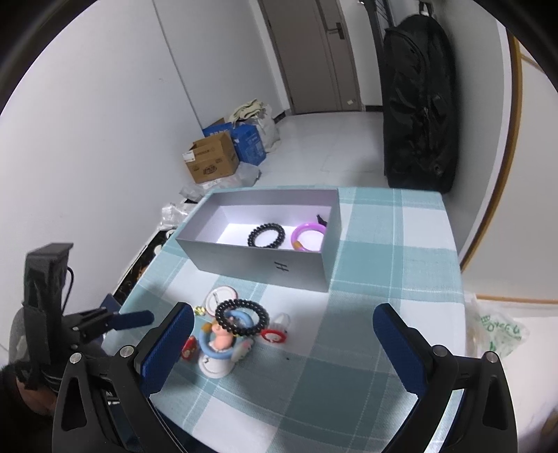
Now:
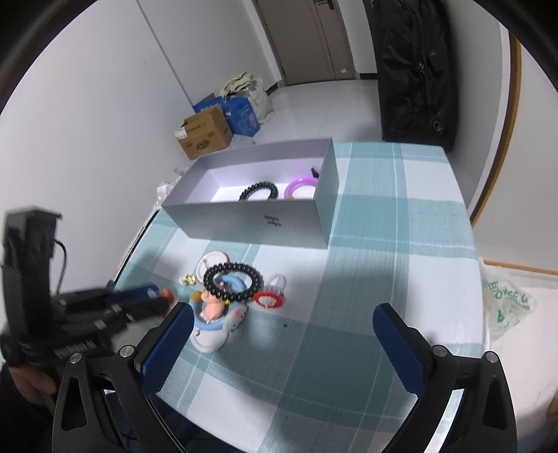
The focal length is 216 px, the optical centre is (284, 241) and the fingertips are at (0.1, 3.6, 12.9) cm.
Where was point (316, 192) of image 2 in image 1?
[322, 246]
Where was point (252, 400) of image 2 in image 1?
[254, 422]
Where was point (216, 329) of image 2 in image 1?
[224, 358]
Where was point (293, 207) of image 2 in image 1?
[301, 257]
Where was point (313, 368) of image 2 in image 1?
[311, 396]
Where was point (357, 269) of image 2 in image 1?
[354, 312]
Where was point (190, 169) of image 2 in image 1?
[202, 204]
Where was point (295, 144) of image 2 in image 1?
[304, 191]
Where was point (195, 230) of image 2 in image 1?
[205, 263]
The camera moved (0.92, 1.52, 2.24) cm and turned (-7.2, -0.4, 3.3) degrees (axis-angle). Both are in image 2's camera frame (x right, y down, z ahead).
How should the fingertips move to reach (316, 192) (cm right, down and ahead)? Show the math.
In image 1: (322, 246)
Lens distortion: small
Corrected for the turn = (322, 246) rotated by (7.2, 0.4, -3.3) degrees = (323, 217)
Shift in y = 217 − 192 = 25 px
Pixels from centre = 217 − 241 = -24 px
Depth = (focal length × move down − pixels from centre × move ahead) / shift = (216 × 1.52 − (-24) × 2.24) / 25 = (328.32 − (-53.76)) / 25 = 382.08 / 25 = 15.3 cm
Right of the camera ≈ 2.4 cm
Down from the camera ≈ -3.6 cm
Offset = (right, down, depth) − fingertips = (2.4, -3.6, 15.3) − (0.1, 3.6, 12.9) = (2.3, -7.2, 2.4) cm
Between the fingers? no
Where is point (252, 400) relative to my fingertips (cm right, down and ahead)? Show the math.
In image 1: (254, 422)
Lens distortion: too large to triangulate
Depth by eye ≈ 13.2 cm
Right of the camera ≈ -2.4 cm
Down from the camera ≈ 12.3 cm
Offset = (right, down, depth) − fingertips = (-2.4, 12.3, 13.2) − (0.1, 3.6, 12.9) = (-2.5, 8.7, 0.3) cm
Between the fingers? no
